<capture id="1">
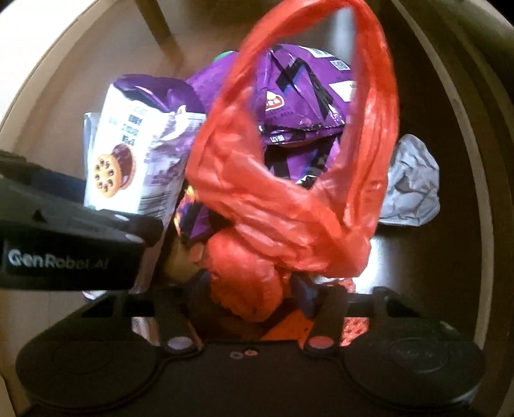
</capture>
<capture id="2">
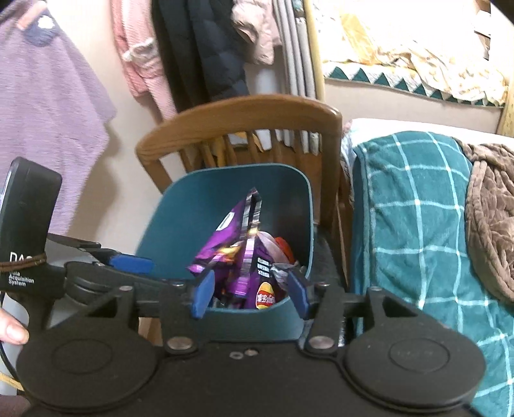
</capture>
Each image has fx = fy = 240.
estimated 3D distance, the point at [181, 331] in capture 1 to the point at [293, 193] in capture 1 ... 63 mm
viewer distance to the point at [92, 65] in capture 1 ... 404 mm
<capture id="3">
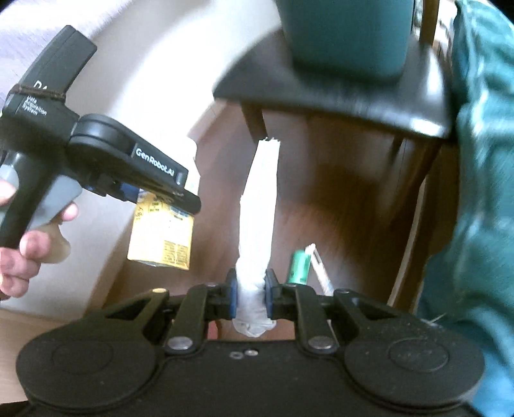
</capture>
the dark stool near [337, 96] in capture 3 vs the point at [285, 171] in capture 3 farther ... the point at [285, 171] in capture 3
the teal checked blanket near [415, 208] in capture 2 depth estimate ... 385 mm
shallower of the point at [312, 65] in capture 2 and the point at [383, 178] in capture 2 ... the point at [383, 178] in capture 2
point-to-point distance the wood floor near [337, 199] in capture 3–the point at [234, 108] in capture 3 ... 631 mm
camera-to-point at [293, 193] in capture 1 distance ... 91 mm
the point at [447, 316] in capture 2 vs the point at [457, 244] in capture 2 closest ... the point at [447, 316] in capture 2
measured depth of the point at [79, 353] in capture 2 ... 41 mm
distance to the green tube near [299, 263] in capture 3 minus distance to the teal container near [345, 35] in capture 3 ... 404 mm
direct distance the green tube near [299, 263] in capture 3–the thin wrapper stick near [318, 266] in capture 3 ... 68 mm
